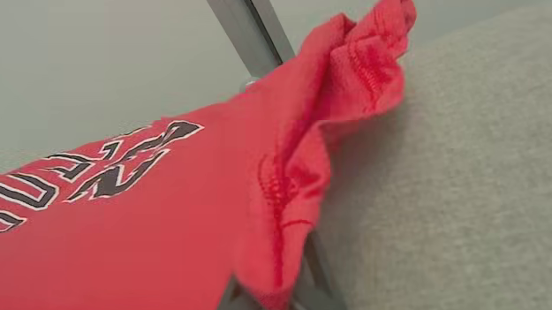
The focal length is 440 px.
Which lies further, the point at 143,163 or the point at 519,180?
the point at 143,163

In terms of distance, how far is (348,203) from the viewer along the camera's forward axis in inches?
5.66

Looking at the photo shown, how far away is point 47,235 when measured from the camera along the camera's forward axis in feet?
0.653

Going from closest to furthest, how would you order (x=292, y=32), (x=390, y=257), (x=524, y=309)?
(x=524, y=309) < (x=390, y=257) < (x=292, y=32)

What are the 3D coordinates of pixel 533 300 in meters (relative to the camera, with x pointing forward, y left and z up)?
(0.095, -0.057, -0.033)

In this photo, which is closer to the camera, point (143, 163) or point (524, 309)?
point (524, 309)

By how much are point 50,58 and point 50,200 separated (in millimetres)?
448

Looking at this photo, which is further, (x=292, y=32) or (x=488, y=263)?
(x=292, y=32)

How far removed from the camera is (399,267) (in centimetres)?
11.6

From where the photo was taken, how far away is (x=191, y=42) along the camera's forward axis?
57.6 centimetres

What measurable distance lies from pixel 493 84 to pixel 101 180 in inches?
7.21

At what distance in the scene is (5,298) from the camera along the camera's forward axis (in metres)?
0.175

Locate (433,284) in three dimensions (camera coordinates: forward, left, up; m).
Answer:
(0.108, -0.039, -0.033)

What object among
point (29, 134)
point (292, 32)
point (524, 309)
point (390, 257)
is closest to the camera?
point (524, 309)

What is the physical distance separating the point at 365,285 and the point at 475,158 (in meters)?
0.054

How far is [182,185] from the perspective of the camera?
0.185 m

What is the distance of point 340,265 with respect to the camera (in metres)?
0.126

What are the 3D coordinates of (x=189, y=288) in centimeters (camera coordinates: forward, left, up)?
(13.7, 2.8, -4.3)

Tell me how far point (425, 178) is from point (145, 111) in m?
0.570

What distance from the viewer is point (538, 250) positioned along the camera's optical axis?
0.338 feet

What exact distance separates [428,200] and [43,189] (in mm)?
205

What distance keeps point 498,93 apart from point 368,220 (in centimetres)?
6.8

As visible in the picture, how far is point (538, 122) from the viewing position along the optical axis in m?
0.135
